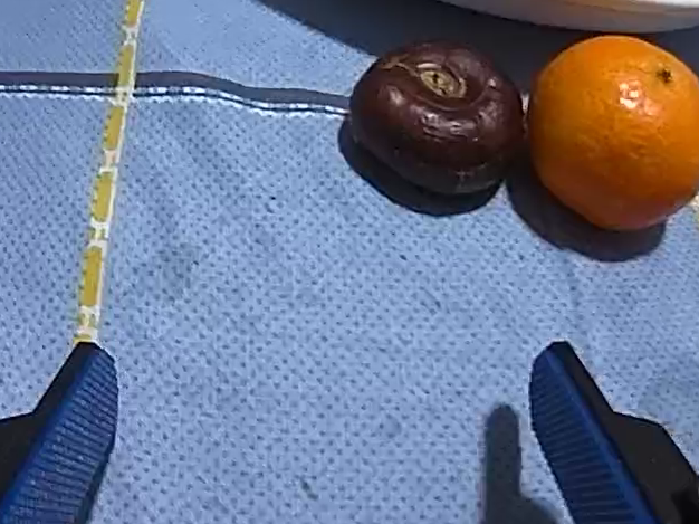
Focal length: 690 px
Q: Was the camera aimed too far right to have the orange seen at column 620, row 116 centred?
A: No.
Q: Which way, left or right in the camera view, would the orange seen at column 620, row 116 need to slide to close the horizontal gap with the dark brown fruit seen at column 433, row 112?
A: Left.
